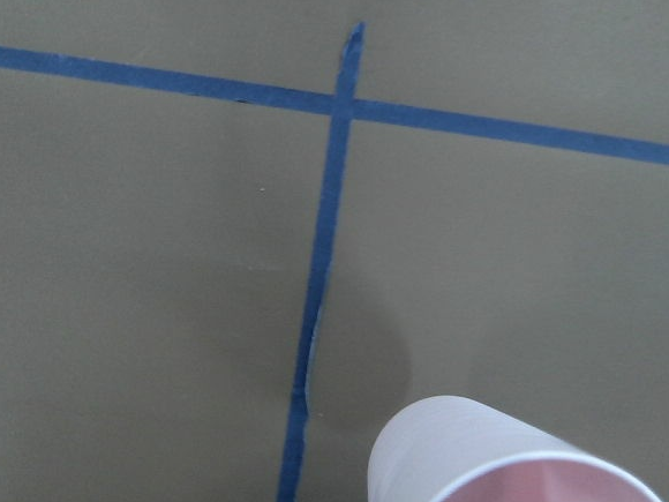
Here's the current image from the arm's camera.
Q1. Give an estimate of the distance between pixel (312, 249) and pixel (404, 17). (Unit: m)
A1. 0.122 meters

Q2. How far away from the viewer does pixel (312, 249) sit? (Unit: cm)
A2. 25.7 centimeters

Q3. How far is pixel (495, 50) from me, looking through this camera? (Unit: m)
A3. 0.264 meters

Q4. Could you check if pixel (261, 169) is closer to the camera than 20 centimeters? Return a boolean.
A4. False

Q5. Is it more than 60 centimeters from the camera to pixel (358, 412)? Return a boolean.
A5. False

